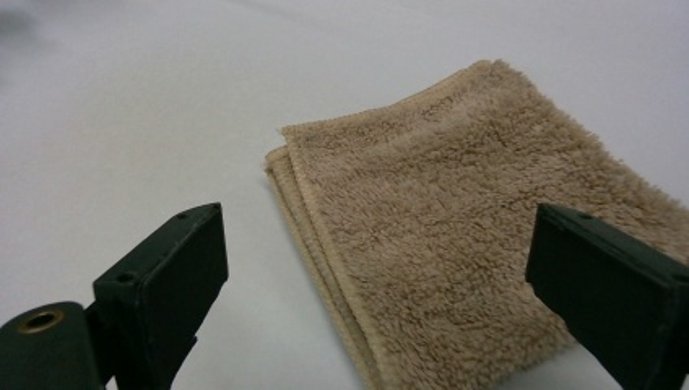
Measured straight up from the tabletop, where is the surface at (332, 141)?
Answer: 1.7cm
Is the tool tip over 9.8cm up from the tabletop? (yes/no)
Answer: No
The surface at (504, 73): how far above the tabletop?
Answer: 1.9cm
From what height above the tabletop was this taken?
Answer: 13.7cm
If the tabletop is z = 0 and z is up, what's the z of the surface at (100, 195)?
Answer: 0.0cm
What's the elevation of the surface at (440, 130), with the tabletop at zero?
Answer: 1.6cm
